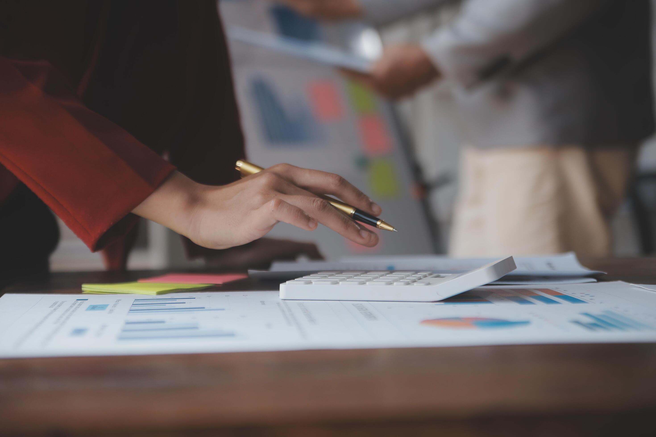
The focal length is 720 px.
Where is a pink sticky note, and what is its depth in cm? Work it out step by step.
Position in the image: (195, 278)
Endpoints: (137, 281), (247, 276)
Size in the image = √((247 - 137)² + (281 - 276)²) = 110 px
Actual size ≈ 9.4 cm
Distance from the camera = focal length · actual size / size in the image = 720 · 9.4 / 110 = 61.5 cm
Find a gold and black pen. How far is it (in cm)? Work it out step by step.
Position in the image: (333, 202)
Endpoints: (235, 164), (397, 230)
Size in the image = √((397 - 235)² + (230 - 164)²) = 175 px
Actual size ≈ 13.9 cm
Distance from the camera = focal length · actual size / size in the image = 720 · 13.9 / 175 = 57.2 cm
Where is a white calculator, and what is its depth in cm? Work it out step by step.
Position in the image: (392, 283)
Endpoints: (280, 291), (516, 266)
Size in the image = √((516 - 280)² + (291 - 266)²) = 237 px
Actual size ≈ 15.9 cm
Distance from the camera = focal length · actual size / size in the image = 720 · 15.9 / 237 = 48.3 cm
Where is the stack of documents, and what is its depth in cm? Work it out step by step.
Position in the image: (448, 265)
Endpoints: (251, 271), (603, 273)
Size in the image = √((603 - 251)² + (273 - 271)²) = 352 px
Actual size ≈ 31.1 cm
Distance from the camera = focal length · actual size / size in the image = 720 · 31.1 / 352 = 63.6 cm
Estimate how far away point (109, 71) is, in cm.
69.5
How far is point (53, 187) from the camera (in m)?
0.51
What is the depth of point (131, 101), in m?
0.71
